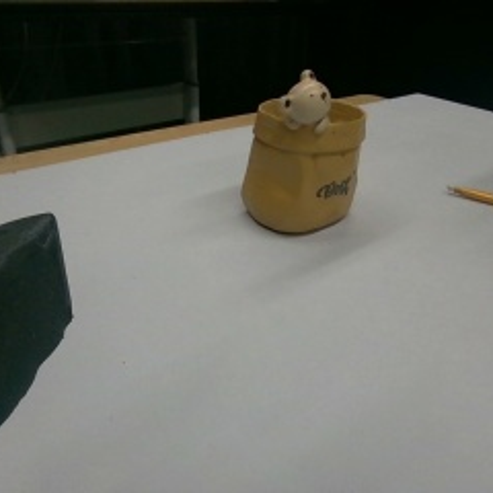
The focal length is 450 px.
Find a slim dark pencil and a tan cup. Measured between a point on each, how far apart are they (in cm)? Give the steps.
Slim dark pencil: pixel (479, 196), depth ≈ 37.4 cm
Tan cup: pixel (300, 175), depth ≈ 29.1 cm
Difference in the image plane ≈ 15.9 cm
Depth difference = 37.4 − 29.1 = 8.3 cm
Straight-line distance = √(difference in the image plane² + depth difference²) = √(15.9² + 8.3²) = 17.9 cm
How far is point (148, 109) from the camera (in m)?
1.865
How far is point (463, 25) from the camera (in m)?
1.059
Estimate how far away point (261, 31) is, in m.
2.440
